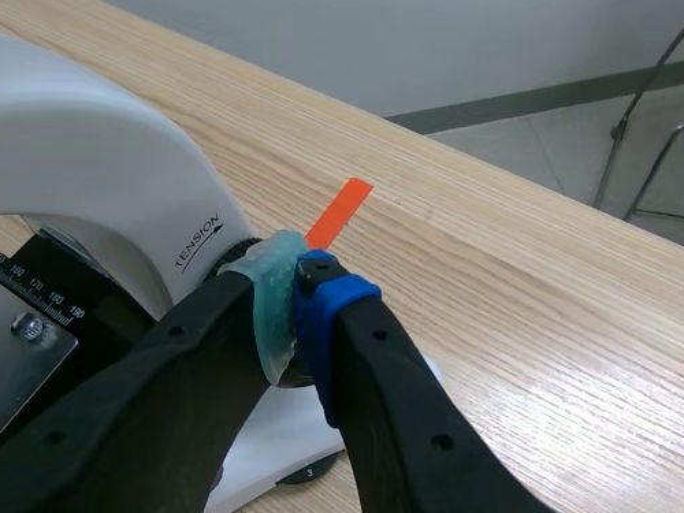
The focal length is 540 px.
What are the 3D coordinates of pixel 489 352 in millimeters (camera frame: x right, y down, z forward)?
(96, 63, 350)

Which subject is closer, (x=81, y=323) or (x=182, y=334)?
(x=182, y=334)

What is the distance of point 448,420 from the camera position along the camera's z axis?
71mm

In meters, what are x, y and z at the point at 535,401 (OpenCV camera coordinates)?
(0.121, 0.091, 0.333)

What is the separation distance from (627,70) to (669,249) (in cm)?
117.9

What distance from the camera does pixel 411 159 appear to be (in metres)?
0.433

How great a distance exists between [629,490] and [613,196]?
113.3cm

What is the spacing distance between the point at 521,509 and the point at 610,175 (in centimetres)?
143.5

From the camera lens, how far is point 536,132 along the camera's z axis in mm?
1393

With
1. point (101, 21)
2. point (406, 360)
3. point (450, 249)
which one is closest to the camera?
point (406, 360)

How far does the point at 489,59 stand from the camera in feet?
4.054

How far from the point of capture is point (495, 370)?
0.344 metres

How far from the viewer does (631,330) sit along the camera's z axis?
1.149 ft

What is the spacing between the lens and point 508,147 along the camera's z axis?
1374mm

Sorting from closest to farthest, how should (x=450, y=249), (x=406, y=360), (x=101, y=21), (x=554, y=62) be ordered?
(x=406, y=360), (x=450, y=249), (x=101, y=21), (x=554, y=62)

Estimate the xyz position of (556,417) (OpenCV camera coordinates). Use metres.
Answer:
(0.132, 0.100, 0.327)

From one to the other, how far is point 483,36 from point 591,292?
96.9 cm

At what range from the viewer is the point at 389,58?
115.4cm

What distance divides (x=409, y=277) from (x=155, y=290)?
23.4cm

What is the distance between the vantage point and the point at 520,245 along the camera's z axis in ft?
1.269

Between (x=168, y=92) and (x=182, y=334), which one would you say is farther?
(x=168, y=92)

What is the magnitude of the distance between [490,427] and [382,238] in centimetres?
15.1

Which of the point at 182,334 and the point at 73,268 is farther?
the point at 73,268
